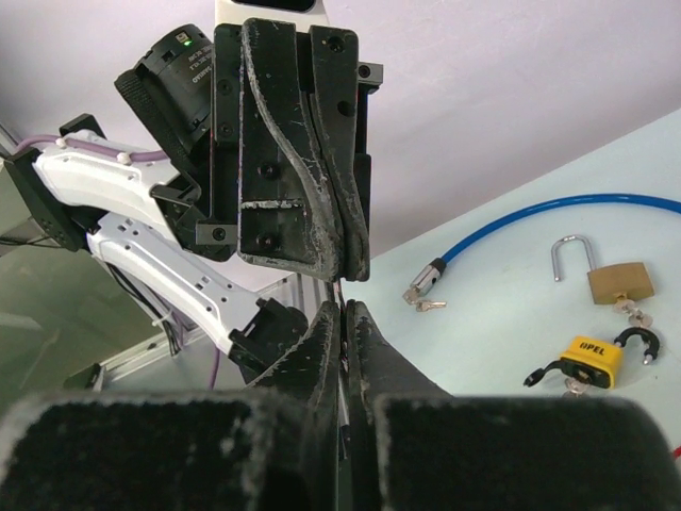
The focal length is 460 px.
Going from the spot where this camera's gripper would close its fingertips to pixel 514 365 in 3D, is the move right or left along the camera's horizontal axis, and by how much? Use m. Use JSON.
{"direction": "right", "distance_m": 0.184}

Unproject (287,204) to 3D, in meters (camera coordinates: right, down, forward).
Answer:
(-0.021, -0.020, 0.180)

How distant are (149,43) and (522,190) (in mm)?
591

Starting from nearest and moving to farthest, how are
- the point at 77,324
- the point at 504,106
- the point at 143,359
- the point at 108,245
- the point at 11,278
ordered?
the point at 108,245 → the point at 504,106 → the point at 143,359 → the point at 11,278 → the point at 77,324

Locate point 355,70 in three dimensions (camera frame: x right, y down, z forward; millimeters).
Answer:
(7, -78, 193)

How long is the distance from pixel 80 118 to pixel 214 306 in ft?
0.77

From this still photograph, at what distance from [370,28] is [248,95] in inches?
20.79

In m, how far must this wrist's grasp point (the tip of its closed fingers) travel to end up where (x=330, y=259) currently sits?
0.03

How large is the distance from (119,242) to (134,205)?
122 millimetres

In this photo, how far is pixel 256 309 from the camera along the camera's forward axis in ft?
1.66

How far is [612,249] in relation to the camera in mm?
543

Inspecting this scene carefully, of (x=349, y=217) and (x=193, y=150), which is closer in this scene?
(x=349, y=217)

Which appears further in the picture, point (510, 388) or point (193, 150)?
point (510, 388)

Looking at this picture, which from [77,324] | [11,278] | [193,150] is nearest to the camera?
[193,150]

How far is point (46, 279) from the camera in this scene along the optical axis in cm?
117.4

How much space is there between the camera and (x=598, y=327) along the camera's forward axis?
472mm

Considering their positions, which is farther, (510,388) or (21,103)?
(21,103)

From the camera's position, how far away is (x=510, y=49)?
683 mm

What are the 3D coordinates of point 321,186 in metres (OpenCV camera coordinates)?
(-0.006, -0.022, 0.145)

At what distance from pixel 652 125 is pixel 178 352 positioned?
2.852 feet

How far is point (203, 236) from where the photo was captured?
0.20m

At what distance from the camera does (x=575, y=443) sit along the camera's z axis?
0.03m

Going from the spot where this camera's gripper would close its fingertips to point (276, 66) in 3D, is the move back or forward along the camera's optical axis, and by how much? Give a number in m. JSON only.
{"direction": "forward", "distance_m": 0.033}

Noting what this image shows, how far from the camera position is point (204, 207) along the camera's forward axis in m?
0.31

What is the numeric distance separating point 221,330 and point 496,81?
0.55m

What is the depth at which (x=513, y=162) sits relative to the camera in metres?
0.78

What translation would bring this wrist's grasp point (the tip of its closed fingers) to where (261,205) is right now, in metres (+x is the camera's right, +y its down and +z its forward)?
(-0.034, -0.038, 0.041)
